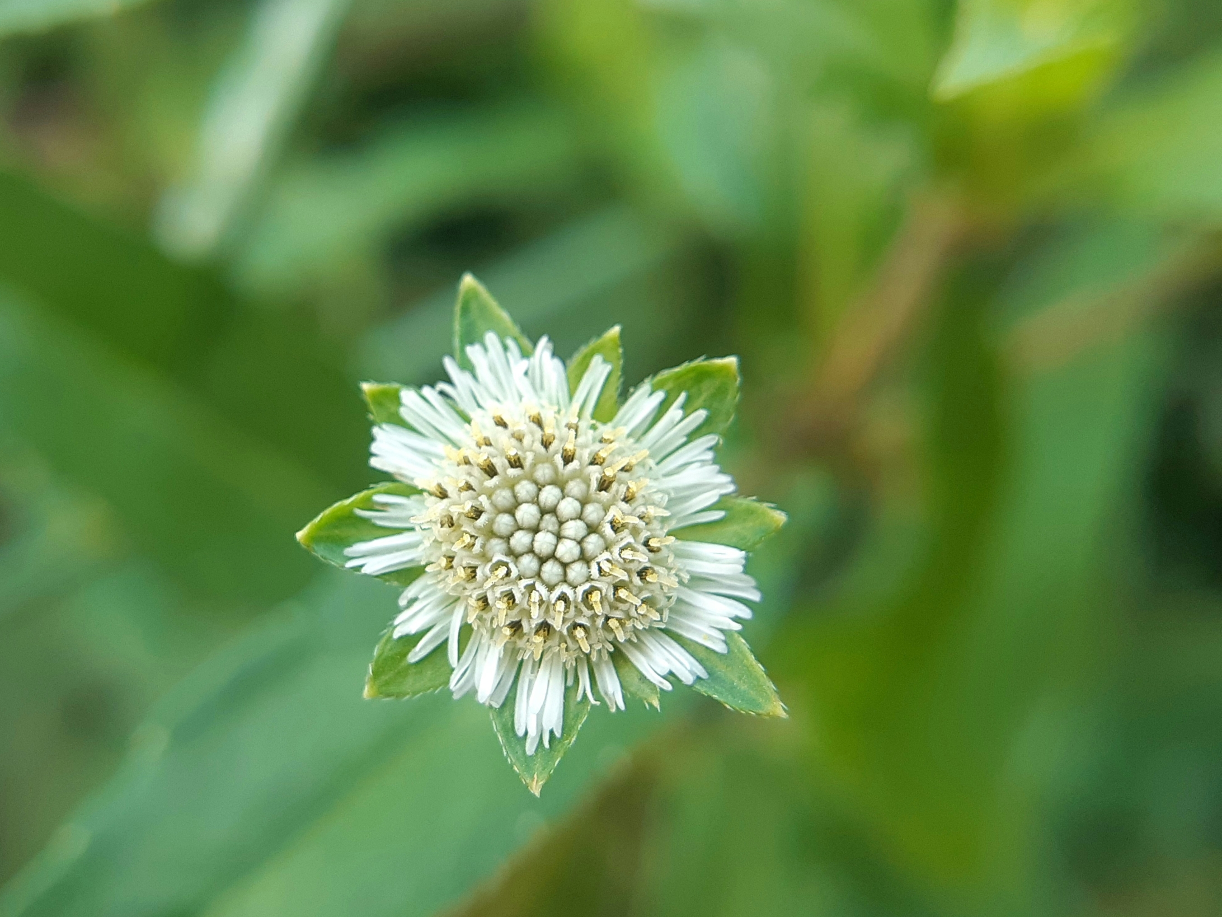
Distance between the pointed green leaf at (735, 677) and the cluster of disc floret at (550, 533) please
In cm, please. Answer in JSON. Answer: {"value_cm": 0.5}
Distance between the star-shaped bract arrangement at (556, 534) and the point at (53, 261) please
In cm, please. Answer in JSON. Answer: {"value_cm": 2.7}
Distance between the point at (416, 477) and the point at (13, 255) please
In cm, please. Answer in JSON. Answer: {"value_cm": 2.6}
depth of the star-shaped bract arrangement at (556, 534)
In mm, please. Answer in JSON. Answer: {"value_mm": 40}
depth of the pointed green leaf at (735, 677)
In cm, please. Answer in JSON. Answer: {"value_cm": 3.8}
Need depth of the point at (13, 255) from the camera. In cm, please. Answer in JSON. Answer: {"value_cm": 6.0}
